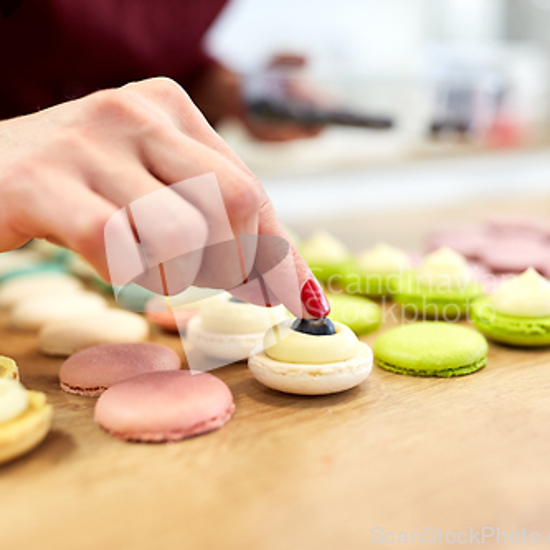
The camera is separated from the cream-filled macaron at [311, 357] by 12.5 inches.
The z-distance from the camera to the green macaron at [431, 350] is 13.4 inches.
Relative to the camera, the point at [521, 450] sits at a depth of 11.0 inches.
